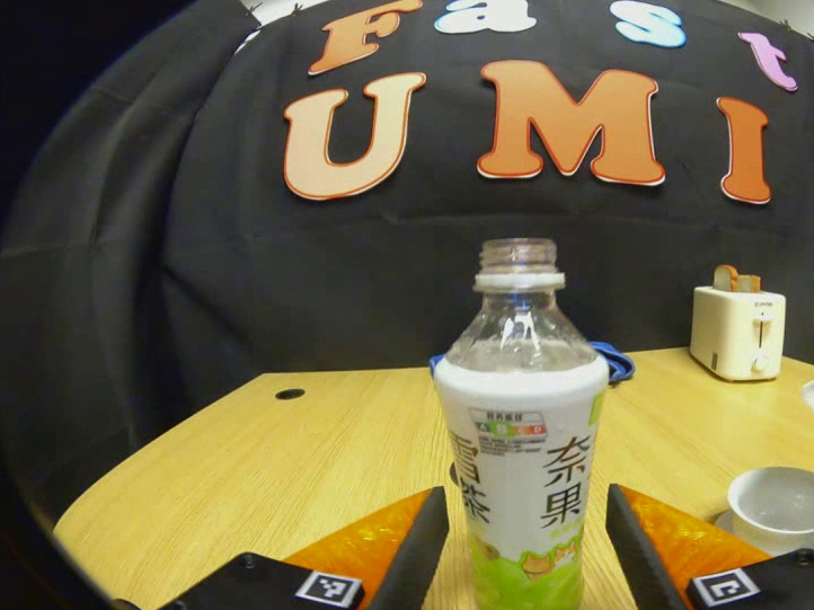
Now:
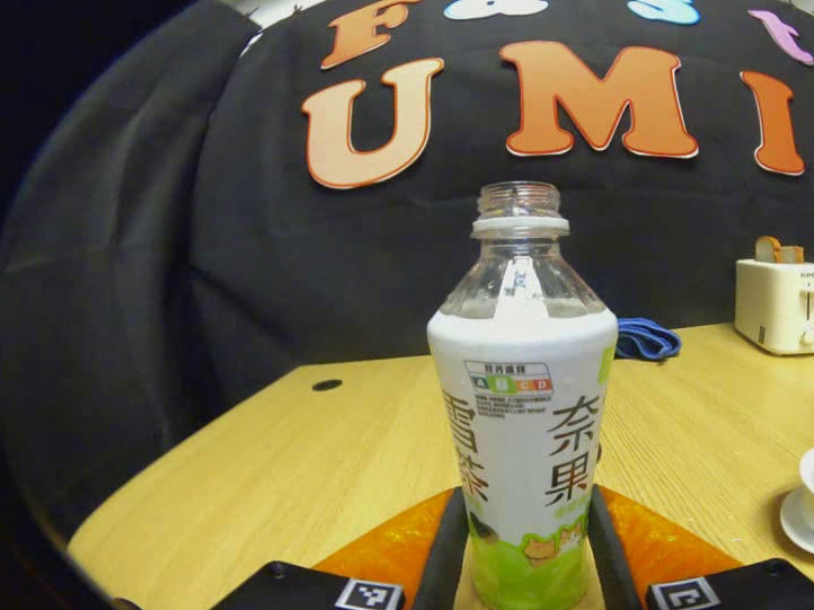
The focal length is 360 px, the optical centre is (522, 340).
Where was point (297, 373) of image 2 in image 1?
[261, 380]
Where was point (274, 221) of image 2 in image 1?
[248, 227]
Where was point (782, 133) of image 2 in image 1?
[752, 161]
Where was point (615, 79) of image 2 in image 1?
[590, 103]
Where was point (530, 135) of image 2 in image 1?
[501, 157]
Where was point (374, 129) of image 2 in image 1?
[352, 141]
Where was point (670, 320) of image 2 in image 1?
[625, 344]
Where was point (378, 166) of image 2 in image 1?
[351, 179]
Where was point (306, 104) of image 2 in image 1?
[288, 110]
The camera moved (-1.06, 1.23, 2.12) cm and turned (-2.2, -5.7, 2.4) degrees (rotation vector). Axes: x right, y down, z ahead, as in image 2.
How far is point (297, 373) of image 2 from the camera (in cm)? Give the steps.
Same point in image 1: (261, 380)
Lens distortion: too large to triangulate
Estimated depth: about 61.4 cm
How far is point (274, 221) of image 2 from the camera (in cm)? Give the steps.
Same point in image 1: (248, 227)
Lens distortion: too large to triangulate
Estimated depth: about 54.5 cm
